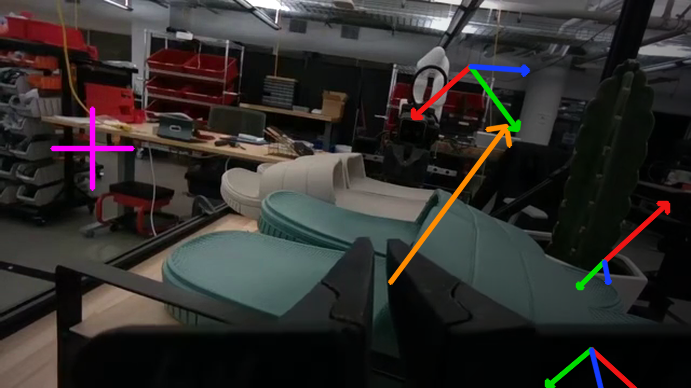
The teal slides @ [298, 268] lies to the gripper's left.
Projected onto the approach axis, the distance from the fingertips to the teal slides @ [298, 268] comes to 6.8 cm.
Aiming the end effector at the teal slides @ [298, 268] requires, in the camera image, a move down.
